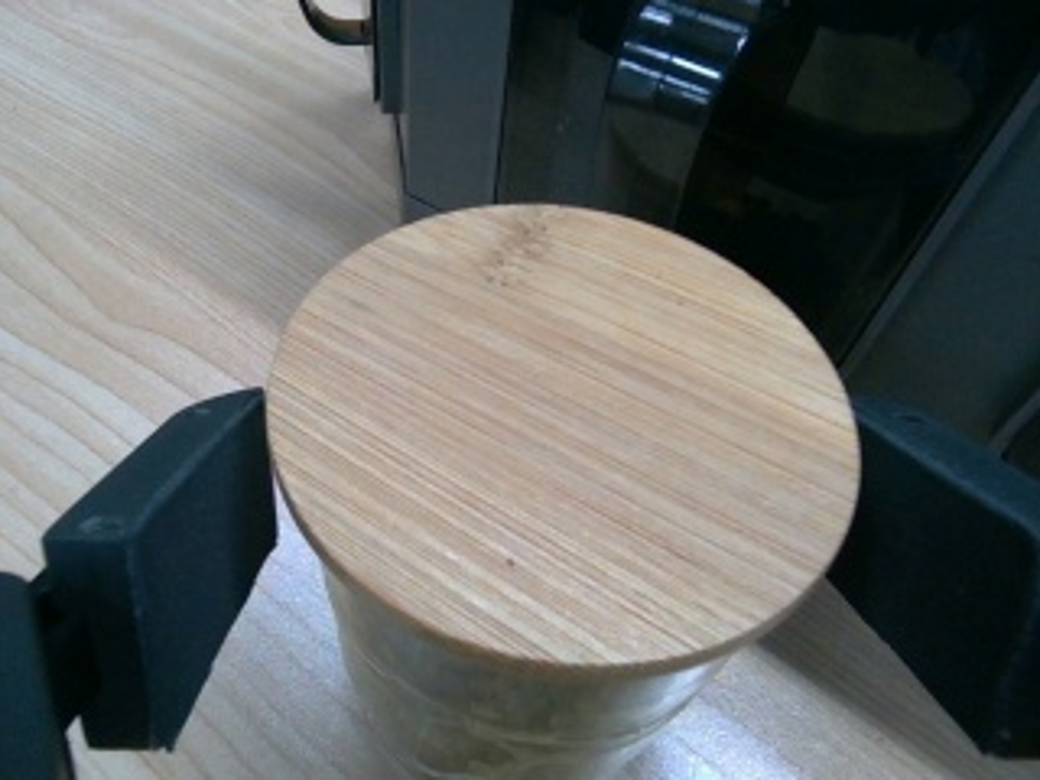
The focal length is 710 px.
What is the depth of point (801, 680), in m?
0.145
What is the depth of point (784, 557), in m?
0.059
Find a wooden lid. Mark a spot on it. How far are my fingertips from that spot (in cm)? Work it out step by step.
Where the fingertips would meet: pixel (531, 443), depth ≈ 11.2 cm
Wooden lid: pixel (560, 430), depth ≈ 6.7 cm
Ahead = object depth − fingertip depth = 6.7 − 11.2 = -4.5 cm
Right of the fingertips ≈ -0.1 cm
Down from the fingertips ≈ -0.4 cm
Distance = √(ahead² + right² + down²) = √((-4.5)² + (-0.1)² + (-0.4)²) = 4.5 cm
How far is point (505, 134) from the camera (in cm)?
14.9
